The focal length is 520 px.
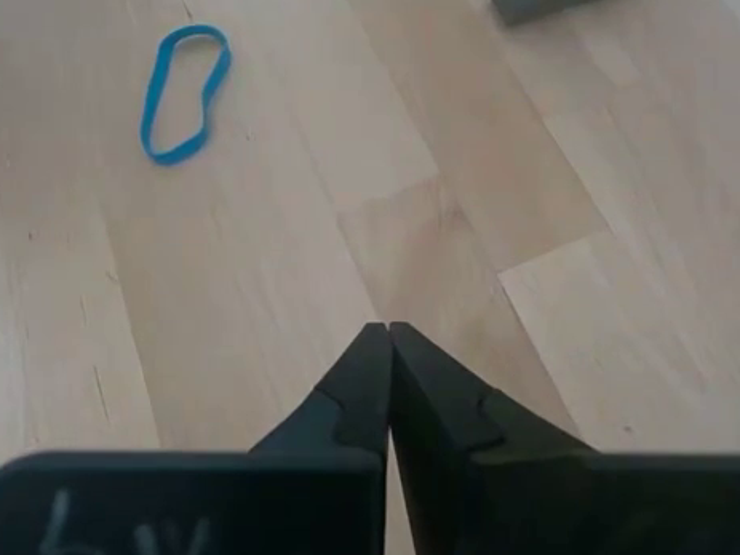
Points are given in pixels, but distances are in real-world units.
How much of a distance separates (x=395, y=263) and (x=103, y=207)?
0.426 ft

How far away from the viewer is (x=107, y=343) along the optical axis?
0.200 m

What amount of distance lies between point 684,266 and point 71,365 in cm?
23.6

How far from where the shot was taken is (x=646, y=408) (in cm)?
18.2

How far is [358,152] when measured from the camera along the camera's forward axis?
0.721 feet

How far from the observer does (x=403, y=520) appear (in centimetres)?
17.5

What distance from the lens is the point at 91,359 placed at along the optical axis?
0.198m

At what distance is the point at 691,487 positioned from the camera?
0.036 meters

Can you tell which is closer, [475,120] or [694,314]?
[694,314]

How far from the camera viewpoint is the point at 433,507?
0.075 meters

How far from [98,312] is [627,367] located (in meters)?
0.201

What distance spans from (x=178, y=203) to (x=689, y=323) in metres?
0.202

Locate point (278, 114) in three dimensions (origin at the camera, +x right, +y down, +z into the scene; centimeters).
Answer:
(-4.1, -7.3, 22.8)

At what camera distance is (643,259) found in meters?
0.198

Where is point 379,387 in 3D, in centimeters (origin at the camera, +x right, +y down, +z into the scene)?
(0.1, 1.7, 7.9)

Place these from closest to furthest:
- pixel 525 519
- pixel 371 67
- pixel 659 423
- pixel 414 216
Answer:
pixel 525 519 < pixel 659 423 < pixel 414 216 < pixel 371 67

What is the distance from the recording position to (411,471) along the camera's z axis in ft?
0.283

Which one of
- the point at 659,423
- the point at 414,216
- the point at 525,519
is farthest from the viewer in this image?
the point at 414,216

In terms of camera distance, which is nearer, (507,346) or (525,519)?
(525,519)

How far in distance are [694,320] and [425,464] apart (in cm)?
15.5

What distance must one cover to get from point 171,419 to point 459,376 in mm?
143

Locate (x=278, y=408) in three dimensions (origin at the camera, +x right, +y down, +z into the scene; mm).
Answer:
(-34, 48, 189)

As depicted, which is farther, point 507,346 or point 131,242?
point 131,242
